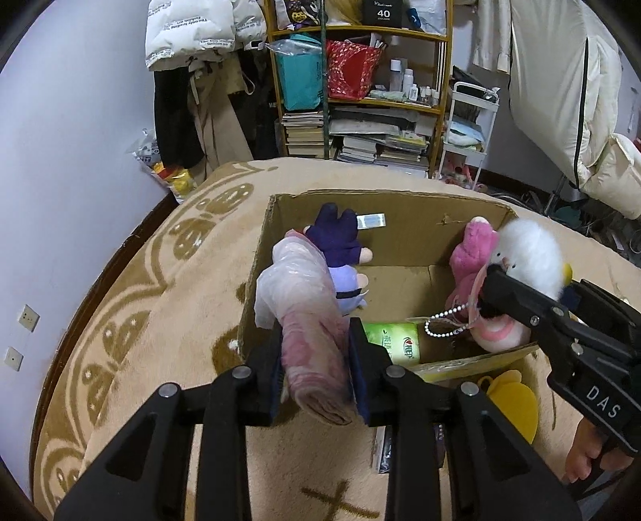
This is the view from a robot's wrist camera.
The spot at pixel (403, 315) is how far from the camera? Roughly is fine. 25 cm
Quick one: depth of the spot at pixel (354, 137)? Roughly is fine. 97 cm
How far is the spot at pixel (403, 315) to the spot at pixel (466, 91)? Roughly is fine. 91 cm
